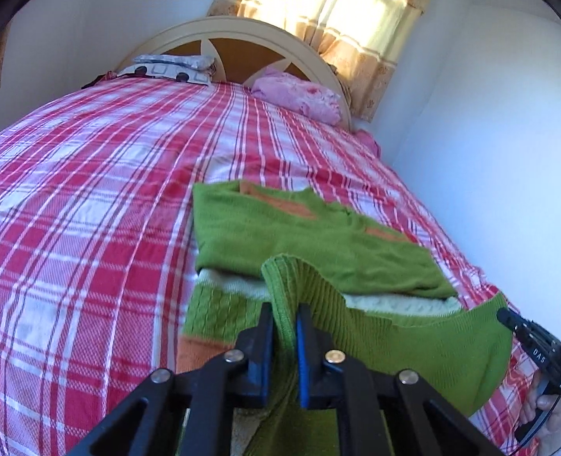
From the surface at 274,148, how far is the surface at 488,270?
~150 cm
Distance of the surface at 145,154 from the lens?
~36 cm
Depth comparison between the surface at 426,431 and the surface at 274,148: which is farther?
the surface at 274,148
